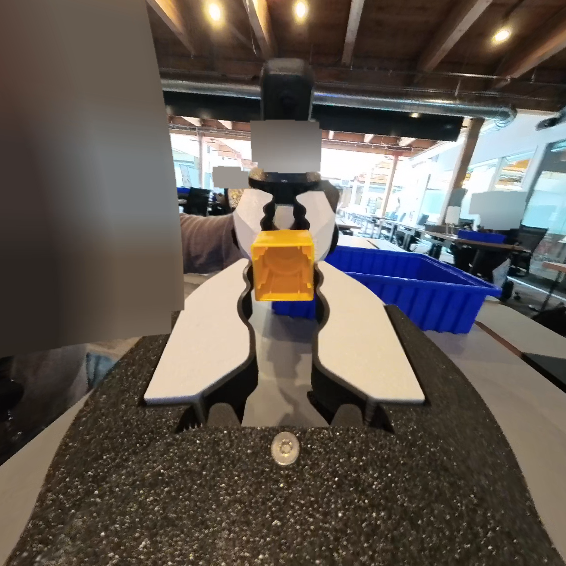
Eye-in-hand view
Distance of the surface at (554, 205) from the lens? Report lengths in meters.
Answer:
The depth is 4.020m.
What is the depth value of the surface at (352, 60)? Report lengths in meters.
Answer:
Looks like 4.021m.
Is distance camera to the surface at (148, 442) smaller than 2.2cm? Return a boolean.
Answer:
false
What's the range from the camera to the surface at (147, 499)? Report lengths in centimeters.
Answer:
The camera is 4.2cm from the surface at (147, 499).
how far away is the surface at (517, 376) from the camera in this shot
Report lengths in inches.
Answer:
Estimated at 14.1in.
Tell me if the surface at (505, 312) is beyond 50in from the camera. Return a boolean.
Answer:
false
